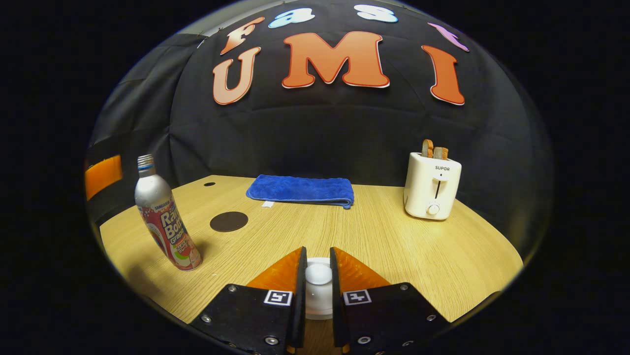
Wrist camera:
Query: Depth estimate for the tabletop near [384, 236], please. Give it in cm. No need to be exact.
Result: Close to 27 centimetres.
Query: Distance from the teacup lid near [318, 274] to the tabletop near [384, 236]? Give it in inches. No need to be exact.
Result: Straight line: 9 inches.
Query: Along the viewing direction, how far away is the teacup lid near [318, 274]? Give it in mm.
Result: The camera is 101 millimetres from the teacup lid near [318, 274].
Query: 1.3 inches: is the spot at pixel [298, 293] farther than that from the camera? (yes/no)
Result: yes
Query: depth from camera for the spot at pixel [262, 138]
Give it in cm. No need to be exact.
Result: Around 57 centimetres.
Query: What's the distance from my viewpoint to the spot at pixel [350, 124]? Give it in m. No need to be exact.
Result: I'd estimate 0.47 metres.
